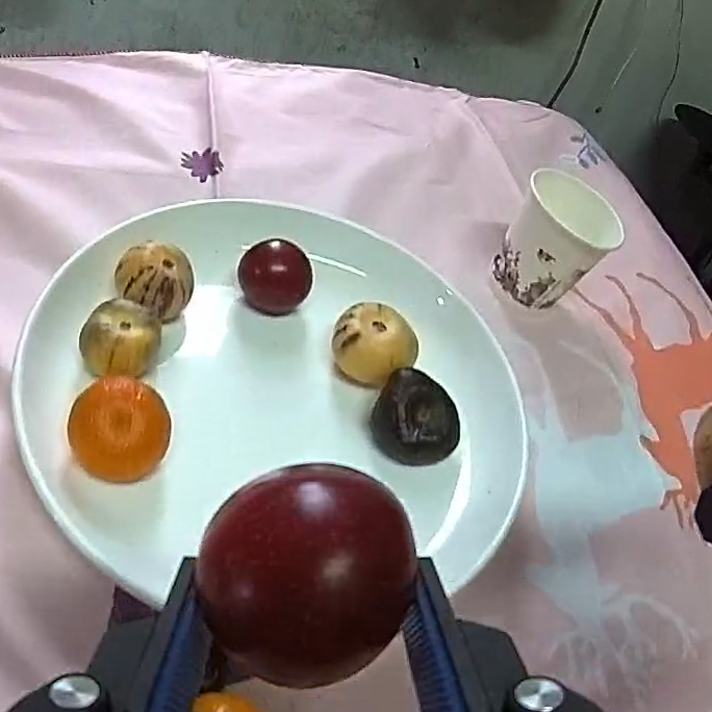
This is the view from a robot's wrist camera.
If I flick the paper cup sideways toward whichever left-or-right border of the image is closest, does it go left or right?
Right.
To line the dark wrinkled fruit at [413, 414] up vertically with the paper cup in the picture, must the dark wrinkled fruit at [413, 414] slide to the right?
Yes.
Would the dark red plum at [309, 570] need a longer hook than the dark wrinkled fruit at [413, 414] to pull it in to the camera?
No.
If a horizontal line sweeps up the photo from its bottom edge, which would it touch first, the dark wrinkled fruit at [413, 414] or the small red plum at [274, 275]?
The dark wrinkled fruit.
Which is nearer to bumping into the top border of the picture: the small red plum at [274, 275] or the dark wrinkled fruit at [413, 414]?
The small red plum.
